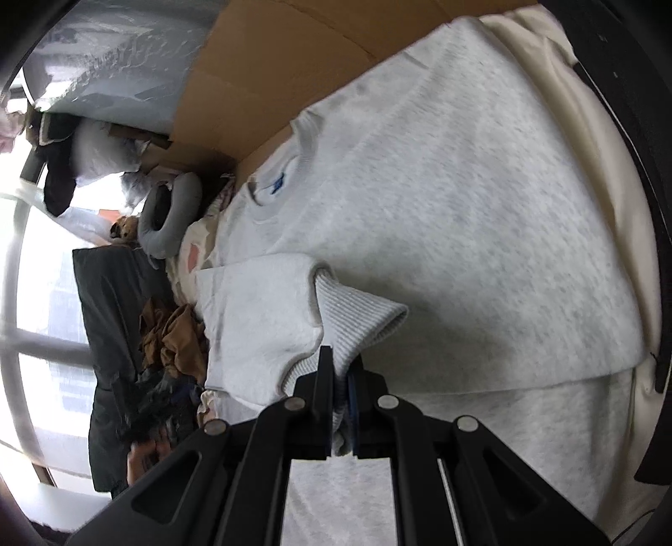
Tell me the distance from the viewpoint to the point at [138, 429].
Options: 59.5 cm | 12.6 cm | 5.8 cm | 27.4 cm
27.4 cm

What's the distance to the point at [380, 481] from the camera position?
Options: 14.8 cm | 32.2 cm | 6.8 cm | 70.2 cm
14.8 cm

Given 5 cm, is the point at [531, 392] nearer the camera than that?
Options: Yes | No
No

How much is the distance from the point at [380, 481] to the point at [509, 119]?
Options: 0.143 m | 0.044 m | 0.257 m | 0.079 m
0.257 m

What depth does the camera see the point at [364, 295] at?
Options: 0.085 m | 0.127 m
0.127 m

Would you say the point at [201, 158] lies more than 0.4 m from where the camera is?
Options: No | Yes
Yes

